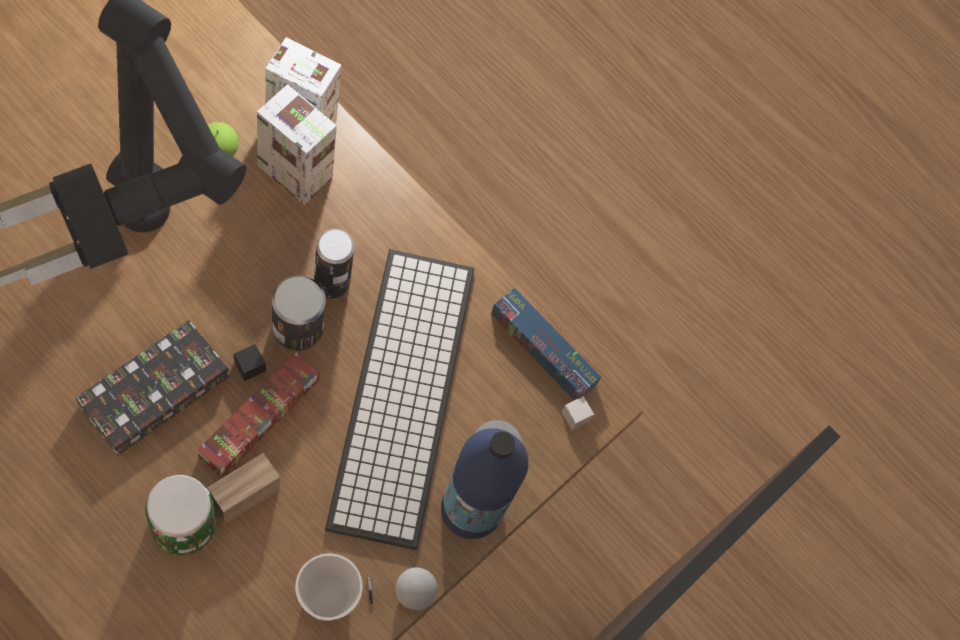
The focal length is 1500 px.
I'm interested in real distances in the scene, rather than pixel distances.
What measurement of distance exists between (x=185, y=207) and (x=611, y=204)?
1199mm

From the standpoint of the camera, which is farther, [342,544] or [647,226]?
[647,226]

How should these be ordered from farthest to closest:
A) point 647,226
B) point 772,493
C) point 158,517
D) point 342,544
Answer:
point 647,226 > point 342,544 > point 158,517 > point 772,493

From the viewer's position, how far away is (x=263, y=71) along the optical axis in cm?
232.3

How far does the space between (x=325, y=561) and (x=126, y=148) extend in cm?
61.5

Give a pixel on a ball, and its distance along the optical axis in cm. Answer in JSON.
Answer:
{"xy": [416, 588], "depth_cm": 199.8}

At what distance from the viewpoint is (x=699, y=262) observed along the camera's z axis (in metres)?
3.15

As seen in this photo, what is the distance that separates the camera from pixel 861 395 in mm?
3089

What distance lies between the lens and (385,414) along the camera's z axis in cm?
212.7

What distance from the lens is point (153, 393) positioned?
6.784 feet

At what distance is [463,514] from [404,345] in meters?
0.29

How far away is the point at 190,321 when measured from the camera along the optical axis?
6.935 feet

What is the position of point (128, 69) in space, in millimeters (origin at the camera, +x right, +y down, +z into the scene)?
(-436, -310, 1858)

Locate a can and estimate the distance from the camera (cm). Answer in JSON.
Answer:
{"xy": [334, 262], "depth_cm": 207.6}

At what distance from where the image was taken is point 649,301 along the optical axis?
3.11m

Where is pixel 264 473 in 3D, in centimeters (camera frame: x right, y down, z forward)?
(-29.1, 20.7, 202.3)

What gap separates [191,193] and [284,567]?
1.767ft

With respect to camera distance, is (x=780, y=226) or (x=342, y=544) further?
(x=780, y=226)

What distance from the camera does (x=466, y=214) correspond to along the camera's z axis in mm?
3128
